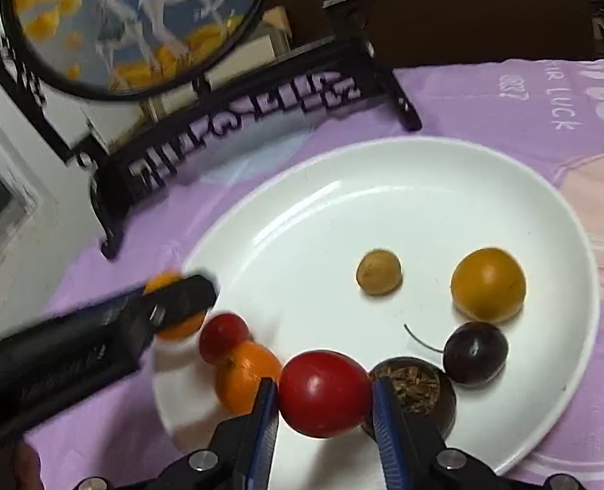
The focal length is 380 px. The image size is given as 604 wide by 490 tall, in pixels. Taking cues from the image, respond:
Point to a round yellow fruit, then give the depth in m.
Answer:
[488, 285], 0.156 m

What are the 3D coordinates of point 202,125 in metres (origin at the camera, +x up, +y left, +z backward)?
(0.141, 0.116, -0.418)

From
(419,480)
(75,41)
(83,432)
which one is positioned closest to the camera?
(419,480)

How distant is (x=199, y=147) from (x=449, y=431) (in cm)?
39.9

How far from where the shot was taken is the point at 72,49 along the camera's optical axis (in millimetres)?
318

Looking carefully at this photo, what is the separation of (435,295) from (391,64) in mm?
964

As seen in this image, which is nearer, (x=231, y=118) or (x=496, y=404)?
(x=496, y=404)

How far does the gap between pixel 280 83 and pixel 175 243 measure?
202 mm

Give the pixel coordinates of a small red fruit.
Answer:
(224,336)

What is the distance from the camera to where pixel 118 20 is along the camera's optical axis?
0.311 m

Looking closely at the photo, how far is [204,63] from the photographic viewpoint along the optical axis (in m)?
0.361

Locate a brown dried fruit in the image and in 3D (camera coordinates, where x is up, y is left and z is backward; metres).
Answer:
(417, 384), at (-0.055, -0.046, -0.139)

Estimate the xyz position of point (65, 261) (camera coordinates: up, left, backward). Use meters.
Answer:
(-0.034, 0.829, -1.149)

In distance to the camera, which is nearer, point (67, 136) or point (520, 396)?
point (520, 396)

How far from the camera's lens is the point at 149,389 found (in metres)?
0.245

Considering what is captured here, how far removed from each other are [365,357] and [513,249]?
10.5 centimetres

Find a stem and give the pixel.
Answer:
[424, 341]

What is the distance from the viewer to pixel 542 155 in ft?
0.826

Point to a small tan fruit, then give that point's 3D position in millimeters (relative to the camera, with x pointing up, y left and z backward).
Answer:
[378, 273], at (-15, -42, -203)

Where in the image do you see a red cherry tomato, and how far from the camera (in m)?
(325, 393), 0.108 m

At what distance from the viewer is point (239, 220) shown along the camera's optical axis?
29.1 cm

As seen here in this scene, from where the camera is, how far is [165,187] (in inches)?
18.94

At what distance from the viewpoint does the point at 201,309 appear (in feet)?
0.550
